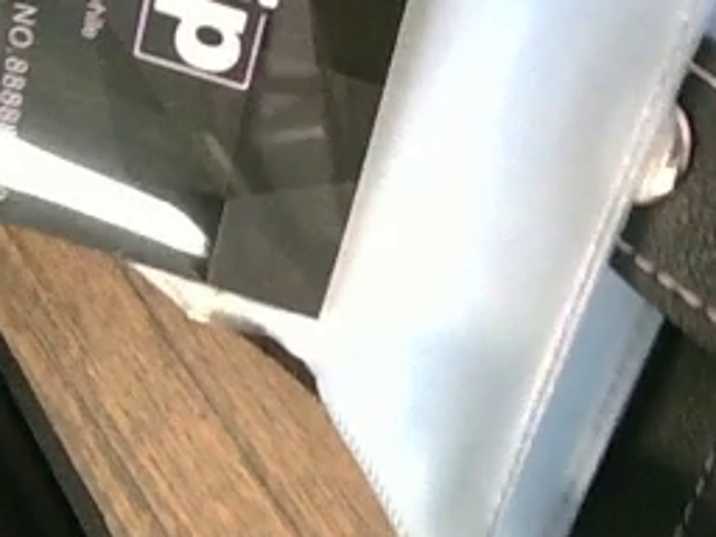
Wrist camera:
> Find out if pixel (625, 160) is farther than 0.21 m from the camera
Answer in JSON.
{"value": false}
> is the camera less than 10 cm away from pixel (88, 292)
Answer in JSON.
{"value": false}
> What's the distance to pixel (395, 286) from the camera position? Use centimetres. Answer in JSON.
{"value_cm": 12.9}
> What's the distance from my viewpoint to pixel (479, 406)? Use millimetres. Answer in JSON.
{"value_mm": 112}
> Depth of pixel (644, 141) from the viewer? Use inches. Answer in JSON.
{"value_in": 3.6}
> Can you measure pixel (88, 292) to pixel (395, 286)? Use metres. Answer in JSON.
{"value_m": 0.097}
